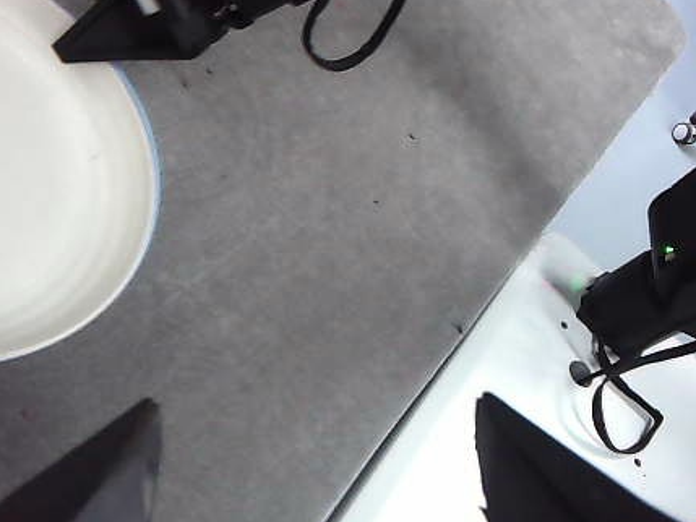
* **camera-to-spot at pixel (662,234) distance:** 48.9cm
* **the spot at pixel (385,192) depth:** 53.8cm
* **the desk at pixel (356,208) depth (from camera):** 51.7cm
